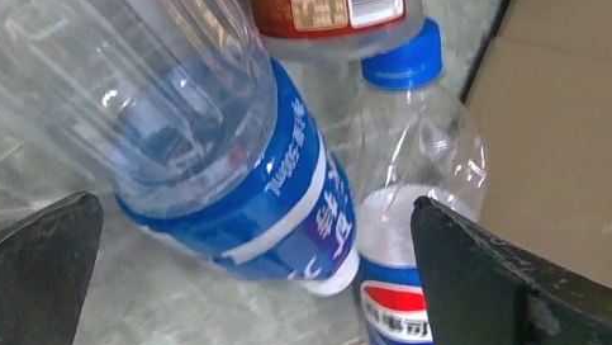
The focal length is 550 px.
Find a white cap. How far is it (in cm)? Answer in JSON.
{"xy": [327, 287], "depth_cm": 19.6}
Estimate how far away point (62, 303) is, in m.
0.123
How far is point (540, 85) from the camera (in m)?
0.257
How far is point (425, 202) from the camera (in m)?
0.138
